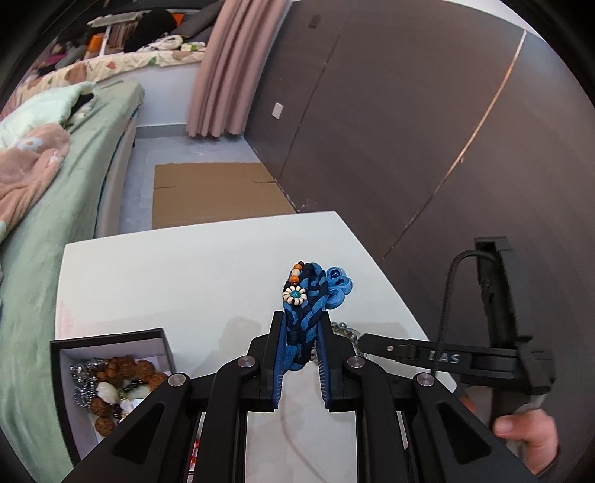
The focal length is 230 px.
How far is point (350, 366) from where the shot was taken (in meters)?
0.073

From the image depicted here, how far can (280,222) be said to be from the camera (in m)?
0.339

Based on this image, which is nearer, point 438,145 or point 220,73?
point 438,145

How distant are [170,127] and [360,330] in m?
1.681

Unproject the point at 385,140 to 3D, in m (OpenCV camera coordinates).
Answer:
(0.280, -0.387, 0.642)

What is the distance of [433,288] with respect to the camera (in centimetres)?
59.4

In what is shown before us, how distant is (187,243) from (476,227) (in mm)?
630

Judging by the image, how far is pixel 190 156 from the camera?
1.171m

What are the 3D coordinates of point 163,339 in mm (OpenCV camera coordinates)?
(-93, 55, 130)

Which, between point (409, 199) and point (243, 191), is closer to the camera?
point (409, 199)

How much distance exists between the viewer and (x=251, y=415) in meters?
0.162

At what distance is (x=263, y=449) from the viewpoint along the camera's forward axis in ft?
0.467

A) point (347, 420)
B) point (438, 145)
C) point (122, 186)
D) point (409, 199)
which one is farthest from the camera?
point (122, 186)

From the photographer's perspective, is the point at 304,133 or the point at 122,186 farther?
the point at 304,133

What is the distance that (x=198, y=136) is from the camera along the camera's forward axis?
4.476 feet

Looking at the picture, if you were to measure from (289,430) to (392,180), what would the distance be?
2.314ft

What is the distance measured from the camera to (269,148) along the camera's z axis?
1254 millimetres

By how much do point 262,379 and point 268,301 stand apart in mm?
177

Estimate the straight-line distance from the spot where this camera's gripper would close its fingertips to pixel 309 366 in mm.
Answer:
111

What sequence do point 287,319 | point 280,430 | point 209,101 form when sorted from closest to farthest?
point 287,319
point 280,430
point 209,101

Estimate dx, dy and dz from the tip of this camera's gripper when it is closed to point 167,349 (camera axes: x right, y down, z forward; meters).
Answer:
(-0.091, 0.028, 0.002)

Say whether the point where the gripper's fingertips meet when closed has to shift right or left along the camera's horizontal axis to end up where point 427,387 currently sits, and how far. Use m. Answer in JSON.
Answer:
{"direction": "right", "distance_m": 0.043}

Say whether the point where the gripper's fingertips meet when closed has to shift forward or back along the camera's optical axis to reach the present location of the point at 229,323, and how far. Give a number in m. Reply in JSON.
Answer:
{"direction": "forward", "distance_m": 0.084}

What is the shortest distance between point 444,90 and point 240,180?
3.408 ft

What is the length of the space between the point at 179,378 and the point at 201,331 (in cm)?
14.7

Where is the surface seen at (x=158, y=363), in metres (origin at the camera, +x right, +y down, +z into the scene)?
(-0.115, 0.086, 0.148)

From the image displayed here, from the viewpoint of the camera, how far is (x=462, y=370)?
0.103 metres
